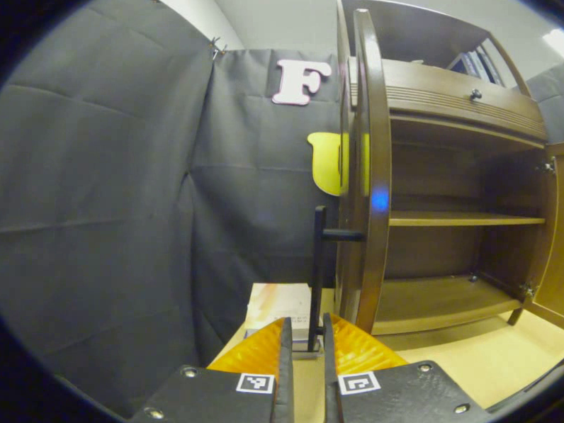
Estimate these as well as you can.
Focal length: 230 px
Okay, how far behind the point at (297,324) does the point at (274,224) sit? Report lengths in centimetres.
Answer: 51.5 cm
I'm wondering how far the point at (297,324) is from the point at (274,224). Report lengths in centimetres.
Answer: 56.6 cm
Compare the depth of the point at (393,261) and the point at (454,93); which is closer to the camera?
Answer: the point at (454,93)
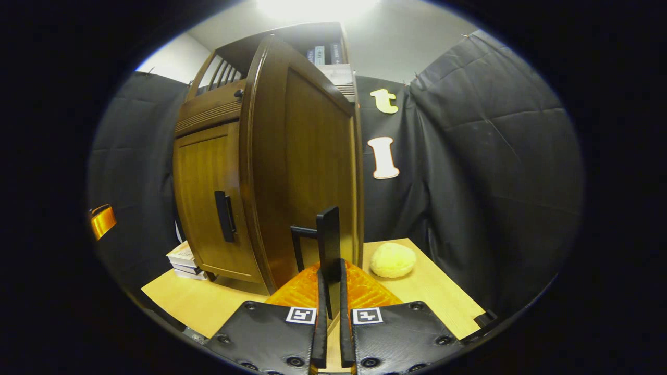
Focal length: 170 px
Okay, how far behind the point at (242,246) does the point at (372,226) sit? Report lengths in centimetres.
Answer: 84.1 cm
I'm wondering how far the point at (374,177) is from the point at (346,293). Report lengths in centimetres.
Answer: 116.3 cm
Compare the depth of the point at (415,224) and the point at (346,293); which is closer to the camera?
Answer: the point at (346,293)
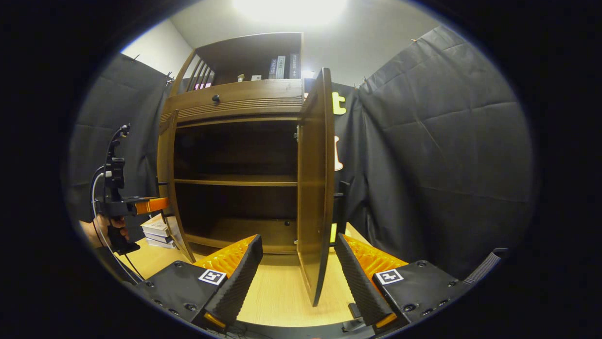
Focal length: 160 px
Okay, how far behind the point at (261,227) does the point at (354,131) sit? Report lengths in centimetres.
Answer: 61.1 cm
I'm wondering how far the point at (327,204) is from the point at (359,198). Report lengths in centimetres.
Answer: 114.1 cm
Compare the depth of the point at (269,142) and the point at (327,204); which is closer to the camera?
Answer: the point at (327,204)
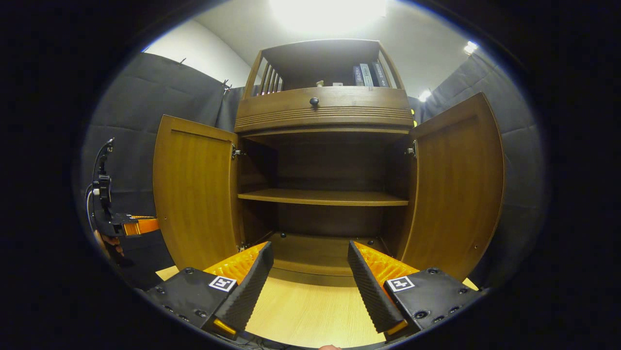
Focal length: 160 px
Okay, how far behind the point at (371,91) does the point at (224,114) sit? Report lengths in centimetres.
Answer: 72.1 cm
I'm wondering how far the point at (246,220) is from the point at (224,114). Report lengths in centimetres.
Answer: 110.9 cm
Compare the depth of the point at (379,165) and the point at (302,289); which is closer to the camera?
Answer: the point at (302,289)
